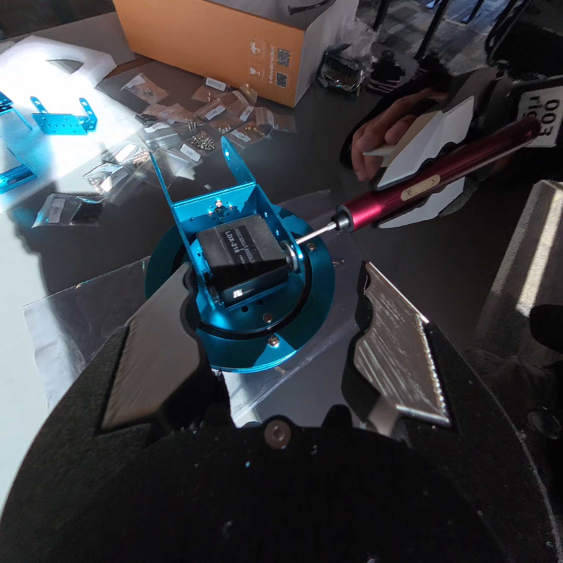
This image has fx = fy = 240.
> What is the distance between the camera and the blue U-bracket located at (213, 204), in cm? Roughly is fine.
approximately 15 centimetres
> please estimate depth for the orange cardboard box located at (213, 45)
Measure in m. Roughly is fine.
approximately 0.33 metres
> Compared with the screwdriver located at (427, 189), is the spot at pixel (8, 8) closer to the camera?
no
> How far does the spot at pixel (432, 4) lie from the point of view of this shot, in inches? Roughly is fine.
approximately 111 inches
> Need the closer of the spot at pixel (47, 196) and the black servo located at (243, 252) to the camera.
the black servo located at (243, 252)
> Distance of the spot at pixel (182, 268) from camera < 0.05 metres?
no
